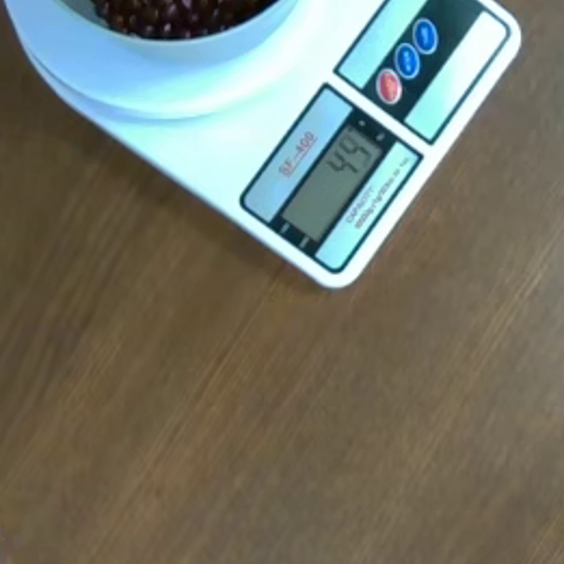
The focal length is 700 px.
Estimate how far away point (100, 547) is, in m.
0.319
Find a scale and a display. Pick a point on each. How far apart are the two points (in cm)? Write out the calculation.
Scale: pixel (301, 128), depth ~ 31.3 cm
Display: pixel (355, 152), depth ~ 31.6 cm
Gap in the image plane ~ 2.6 cm
Depth gap = 31.6 - 31.3 = 0.3 cm
Straight-line distance = sqrt(gap in the image plane**2 + depth gap**2) = sqrt(2.6**2 + 0.3**2) = 2.6 cm
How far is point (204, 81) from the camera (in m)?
0.294
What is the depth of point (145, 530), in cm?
32.0
